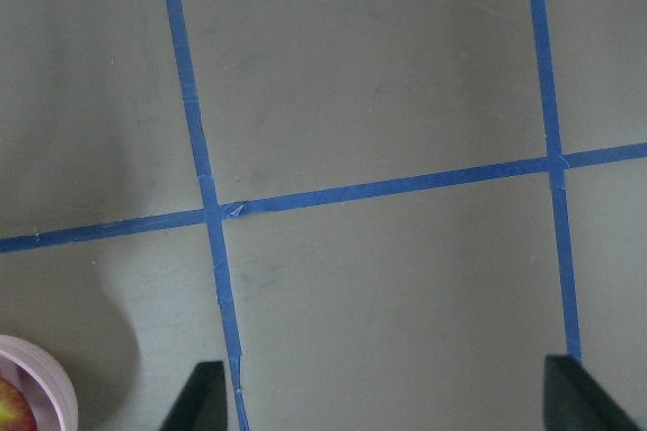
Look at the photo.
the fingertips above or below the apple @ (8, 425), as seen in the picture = above
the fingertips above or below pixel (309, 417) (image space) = above
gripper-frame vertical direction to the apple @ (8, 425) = down
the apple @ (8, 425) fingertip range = 10.8 in
